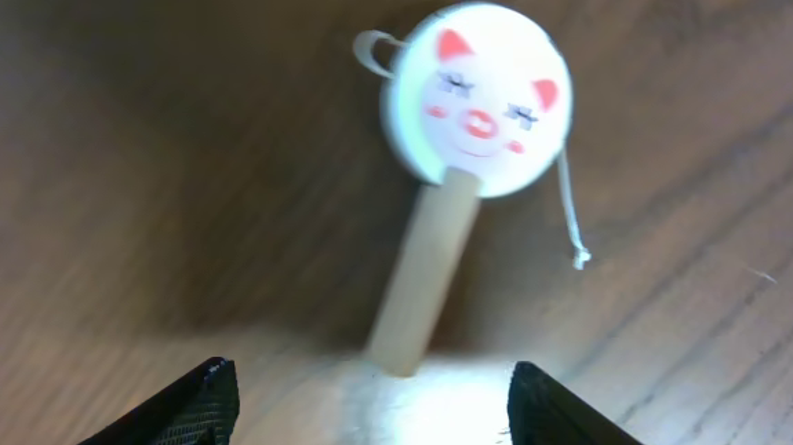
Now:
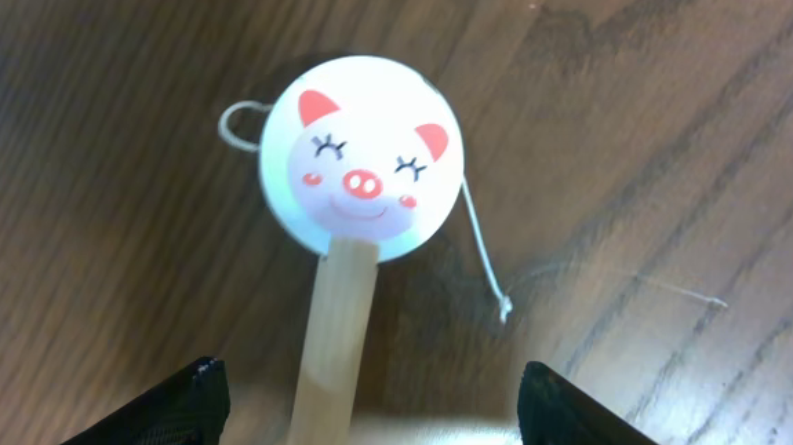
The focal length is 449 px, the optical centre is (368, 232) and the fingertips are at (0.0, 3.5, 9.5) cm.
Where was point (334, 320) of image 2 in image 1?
[436, 241]
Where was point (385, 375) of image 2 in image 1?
[462, 303]
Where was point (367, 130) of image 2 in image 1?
[493, 75]
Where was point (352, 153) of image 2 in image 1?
[476, 94]
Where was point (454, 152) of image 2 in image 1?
[561, 109]
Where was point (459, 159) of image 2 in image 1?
[565, 116]
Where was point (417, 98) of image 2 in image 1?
[538, 53]
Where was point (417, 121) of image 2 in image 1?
[536, 75]
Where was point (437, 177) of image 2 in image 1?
[544, 130]
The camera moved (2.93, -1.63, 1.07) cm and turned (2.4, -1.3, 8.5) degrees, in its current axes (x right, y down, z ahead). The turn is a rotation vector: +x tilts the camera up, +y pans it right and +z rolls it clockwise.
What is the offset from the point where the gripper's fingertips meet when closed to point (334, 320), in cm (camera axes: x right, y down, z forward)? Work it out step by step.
In image 1: (436, 241)
Lens distortion: small
Corrected for the turn = (436, 241) rotated by (-2.4, 1.3, -8.5) degrees = (448, 249)
Disparity in x = 448 - 334 = 114 px
Pixels from centre = 448 - 368 = 80 px
Depth = (focal length * move right - pixels from centre * move ahead) / disparity = (449 * 2.93 - 80 * 1.07) / 114 = (1315.57 - 85.6) / 114 = 1229.97 / 114 = 10.8 cm
Right of the camera = (x - centre x) * depth / focal length = (334 - 368) * 10.8 / 449 = -0.8 cm
Down from the camera = (y - centre y) * depth / focal length = (320 - 232) * 10.8 / 449 = 2.1 cm
From the fingertips = (right, down, depth) - fingertips = (-0.8, 2.1, 10.8) - (0.0, 3.5, 9.5) = (-0.8, -1.4, 1.3) cm
Between the fingers? no
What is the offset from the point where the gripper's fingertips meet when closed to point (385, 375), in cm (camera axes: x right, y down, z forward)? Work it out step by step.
In image 1: (462, 303)
Lens distortion: small
Corrected for the turn = (462, 303) rotated by (-2.4, 1.3, -8.5) degrees = (484, 307)
Disparity in x = 484 - 385 = 99 px
Pixels from centre = 484 - 368 = 116 px
Depth = (focal length * move right - pixels from centre * move ahead) / disparity = (449 * 2.93 - 116 * 1.07) / 99 = (1315.57 - 124.12) / 99 = 1191.45 / 99 = 12.0 cm
Right of the camera = (x - centre x) * depth / focal length = (385 - 368) * 12.0 / 449 = 0.5 cm
Down from the camera = (y - centre y) * depth / focal length = (375 - 232) * 12.0 / 449 = 3.8 cm
From the fingertips = (right, down, depth) - fingertips = (0.5, 3.8, 12.0) - (0.0, 3.5, 9.5) = (0.5, 0.3, 2.5) cm
Between the fingers? no
